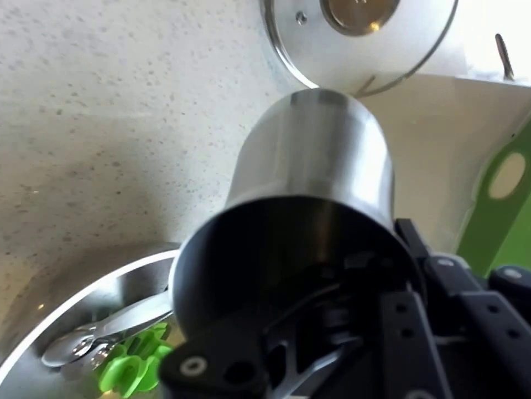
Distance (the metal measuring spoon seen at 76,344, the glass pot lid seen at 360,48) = 348 mm
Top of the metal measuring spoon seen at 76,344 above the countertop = 58 mm
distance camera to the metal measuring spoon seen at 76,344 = 285 mm
